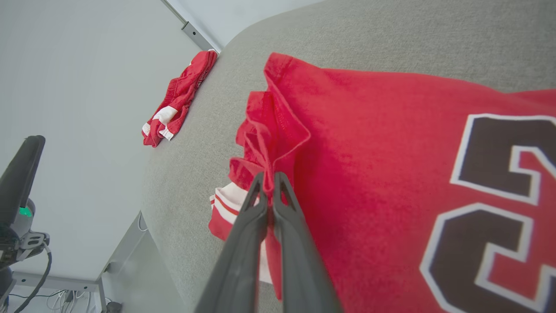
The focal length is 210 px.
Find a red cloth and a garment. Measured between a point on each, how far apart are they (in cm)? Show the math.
Red cloth: pixel (163, 126), depth ≈ 40.7 cm
Garment: pixel (414, 153), depth ≈ 13.5 cm
Offset across the image ≈ 31.5 cm
Depth offset = 40.7 − 13.5 = 27.2 cm
Distance = √(offset across the image² + depth offset²) = √(31.5² + 27.2²) = 41.6 cm
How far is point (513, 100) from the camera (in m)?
0.11
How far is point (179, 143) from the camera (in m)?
0.37
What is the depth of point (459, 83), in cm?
12.8
